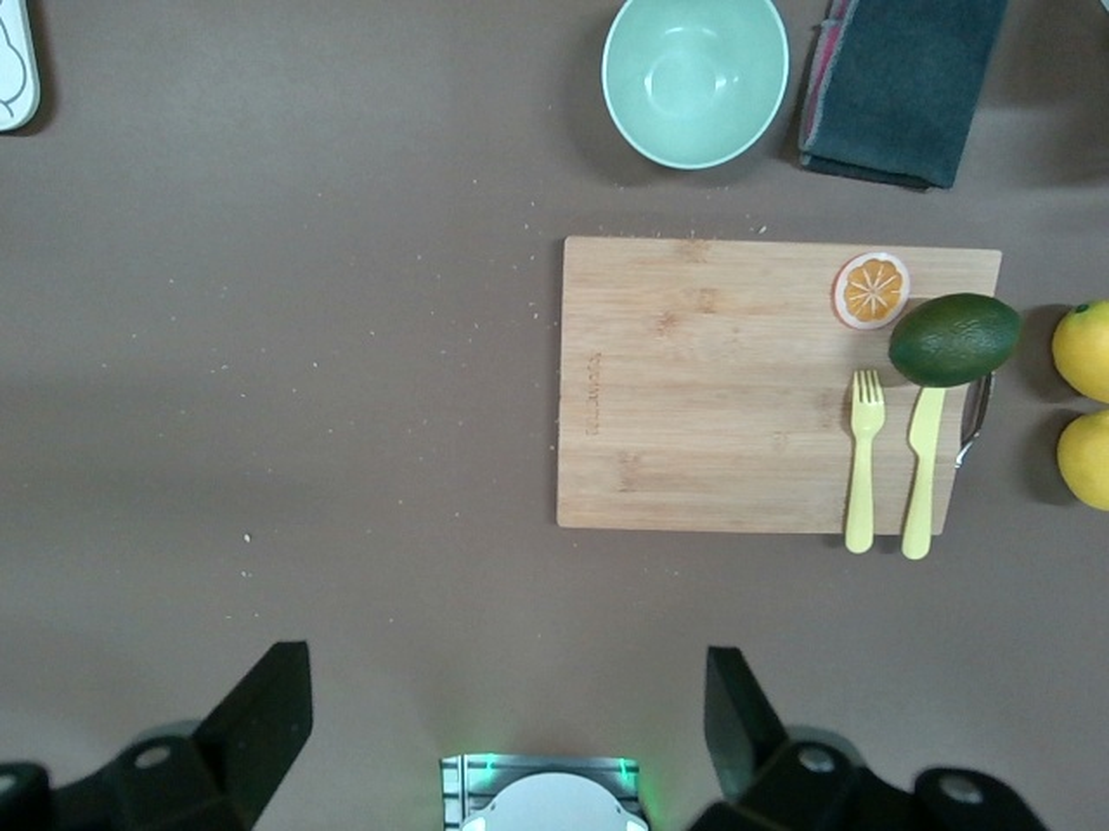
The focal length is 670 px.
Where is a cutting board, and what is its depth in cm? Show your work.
Location: (711, 359)
Opposite edges: (774, 533), (782, 244)
Span in pixels = √((782 − 774)² + (533 − 244)²) = 289 px
Real span ≈ 23.6 cm
Distance = focal length × real span / span in pixels = 670 × 23.6 / 289 = 54.7 cm
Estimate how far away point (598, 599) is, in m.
0.60
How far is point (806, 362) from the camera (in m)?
0.52
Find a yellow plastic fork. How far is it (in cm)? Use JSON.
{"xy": [869, 405], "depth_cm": 51.9}
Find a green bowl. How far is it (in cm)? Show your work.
Location: (695, 70)
Opposite edges: (603, 84), (785, 84)
Span in pixels = 785 − 603 = 182 px
Real span ≈ 11.8 cm
Distance = focal length × real span / span in pixels = 670 × 11.8 / 182 = 43.4 cm
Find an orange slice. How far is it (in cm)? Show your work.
Location: (872, 284)
Opposite edges: (871, 253), (871, 328)
Span in pixels = 328 − 253 = 75 px
Real span ≈ 5.5 cm
Distance = focal length × real span / span in pixels = 670 × 5.5 / 75 = 49.1 cm
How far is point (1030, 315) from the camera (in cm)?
52.2
